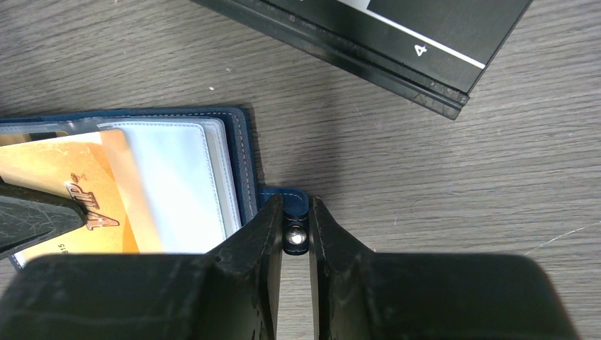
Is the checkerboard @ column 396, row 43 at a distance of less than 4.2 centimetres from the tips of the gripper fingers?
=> nope
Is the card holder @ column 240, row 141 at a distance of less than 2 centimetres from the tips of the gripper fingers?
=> nope
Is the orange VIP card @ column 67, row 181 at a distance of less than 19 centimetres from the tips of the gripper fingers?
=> yep
